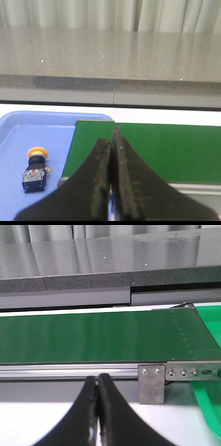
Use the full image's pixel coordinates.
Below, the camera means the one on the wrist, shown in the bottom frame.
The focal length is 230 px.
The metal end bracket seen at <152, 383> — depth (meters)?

Close to 0.302 m.

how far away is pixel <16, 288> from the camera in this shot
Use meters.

Around 0.574 m.

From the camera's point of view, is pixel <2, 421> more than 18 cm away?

yes

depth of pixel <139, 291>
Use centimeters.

Roughly 59.5 cm.

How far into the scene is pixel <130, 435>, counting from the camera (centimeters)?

The depth is 6.6 cm.

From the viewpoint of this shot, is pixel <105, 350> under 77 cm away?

yes

